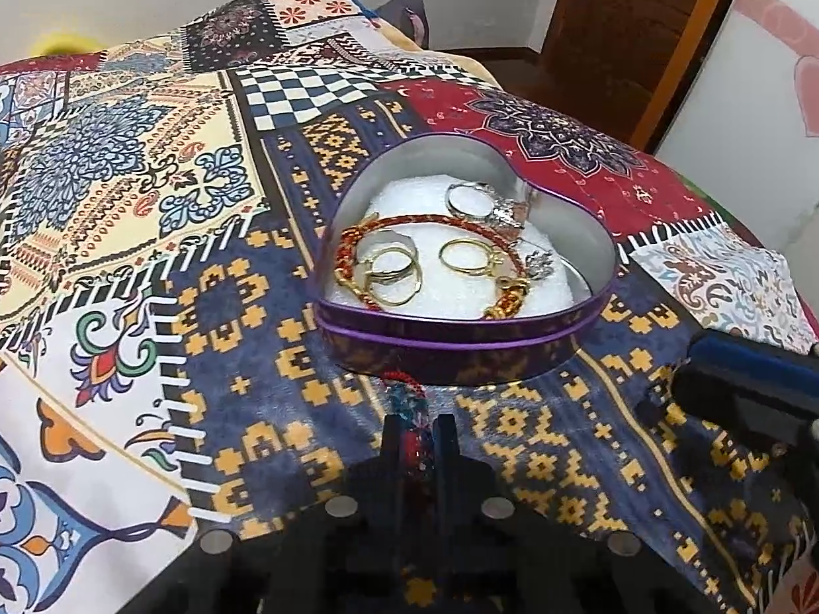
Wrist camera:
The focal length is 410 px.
Estimate the purple heart-shaped box's real width, not how big it looks in the image.
=> ~93 mm
